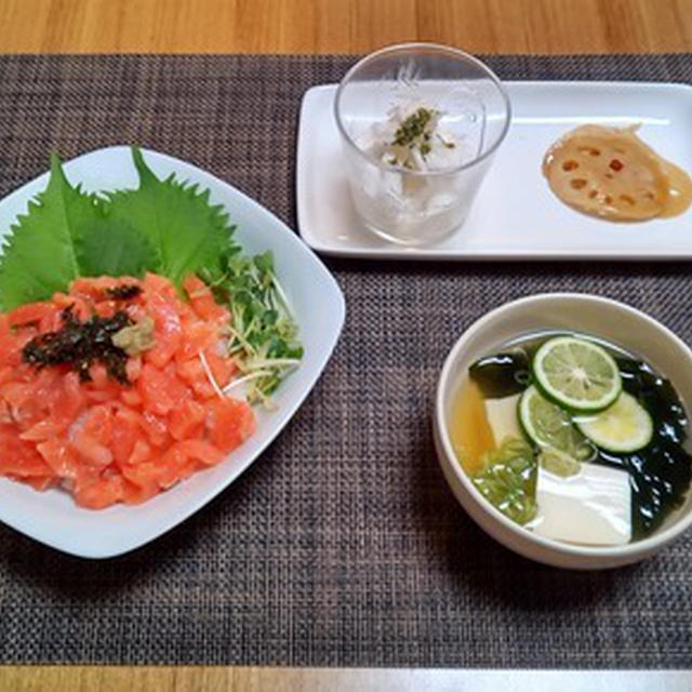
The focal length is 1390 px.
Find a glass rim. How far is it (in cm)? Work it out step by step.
Location: (440, 50)
Edge pixels: (334, 97), (509, 112)
Apparent size = √((509 − 334)² + (112 − 97)²) = 176 px
Physical size ≈ 7.9 cm
Depth = focal length × physical size ÷ apparent size = 1390 × 7.9 ÷ 176 = 62.4 cm
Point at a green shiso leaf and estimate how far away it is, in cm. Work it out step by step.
Location: (172, 222)
Edge pixels: (123, 190), (217, 260)
Apparent size = √((217 − 123)² + (260 − 190)²) = 117 px
Physical size ≈ 4.9 cm
Depth = focal length × physical size ÷ apparent size = 1390 × 4.9 ÷ 117 = 58.2 cm
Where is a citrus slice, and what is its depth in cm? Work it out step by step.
Location: (576, 373)
Edge pixels: (536, 353), (617, 395)
Apparent size = √((617 − 536)² + (395 − 353)²) = 91 px
Physical size ≈ 3.5 cm
Depth = focal length × physical size ÷ apparent size = 1390 × 3.5 ÷ 91 = 53.5 cm
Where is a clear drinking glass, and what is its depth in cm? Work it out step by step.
Location: (453, 134)
Edge pixels: (403, 242), (431, 43)
Apparent size = √((431 − 403)² + (242 − 43)²) = 201 px
Physical size ≈ 9.0 cm
Depth = focal length × physical size ÷ apparent size = 1390 × 9.0 ÷ 201 = 62.2 cm
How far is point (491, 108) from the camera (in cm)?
62.5
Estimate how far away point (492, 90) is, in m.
0.622
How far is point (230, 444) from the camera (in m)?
0.535
